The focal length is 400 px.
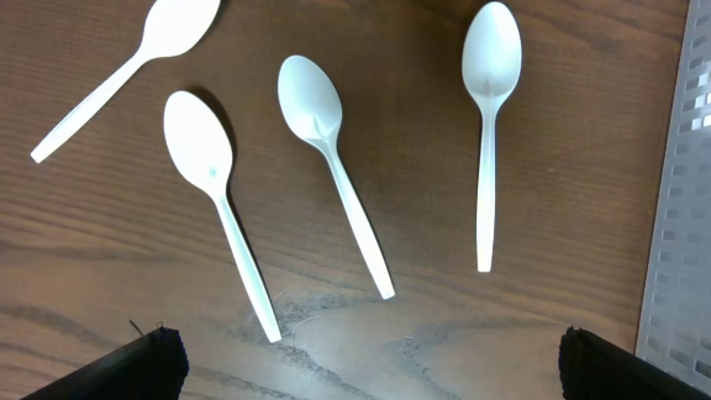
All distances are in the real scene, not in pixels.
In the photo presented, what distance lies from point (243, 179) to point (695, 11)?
1.028 feet

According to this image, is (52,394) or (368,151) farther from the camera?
(368,151)

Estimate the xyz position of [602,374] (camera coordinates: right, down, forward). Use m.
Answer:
(0.049, 0.034, 0.076)

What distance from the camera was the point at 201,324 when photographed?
26.4 centimetres

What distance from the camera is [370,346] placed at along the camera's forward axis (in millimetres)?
260

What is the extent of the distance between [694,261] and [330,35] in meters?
0.258

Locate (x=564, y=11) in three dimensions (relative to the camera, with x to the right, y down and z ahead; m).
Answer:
(0.138, -0.124, 0.261)

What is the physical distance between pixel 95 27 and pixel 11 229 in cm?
14.4

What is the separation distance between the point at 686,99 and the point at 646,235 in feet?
0.294

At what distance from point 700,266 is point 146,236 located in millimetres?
334

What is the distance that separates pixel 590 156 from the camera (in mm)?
259

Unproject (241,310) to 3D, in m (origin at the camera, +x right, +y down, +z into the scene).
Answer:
(-0.075, 0.072, 0.263)

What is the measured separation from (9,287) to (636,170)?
1.381ft

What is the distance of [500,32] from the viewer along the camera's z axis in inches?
9.78

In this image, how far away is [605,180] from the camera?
0.258 metres

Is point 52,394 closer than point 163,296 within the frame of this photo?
Yes

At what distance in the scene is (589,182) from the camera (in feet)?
0.847

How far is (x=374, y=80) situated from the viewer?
10.38 inches

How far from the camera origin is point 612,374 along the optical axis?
7.3 centimetres

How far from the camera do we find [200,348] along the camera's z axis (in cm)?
26.3

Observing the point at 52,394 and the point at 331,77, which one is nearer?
the point at 52,394
